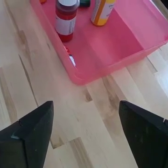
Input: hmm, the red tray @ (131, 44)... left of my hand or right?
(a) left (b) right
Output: b
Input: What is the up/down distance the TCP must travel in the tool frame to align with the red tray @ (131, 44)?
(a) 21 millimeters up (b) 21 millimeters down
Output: a
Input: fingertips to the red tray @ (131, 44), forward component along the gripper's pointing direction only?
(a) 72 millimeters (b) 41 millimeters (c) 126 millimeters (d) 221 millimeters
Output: d
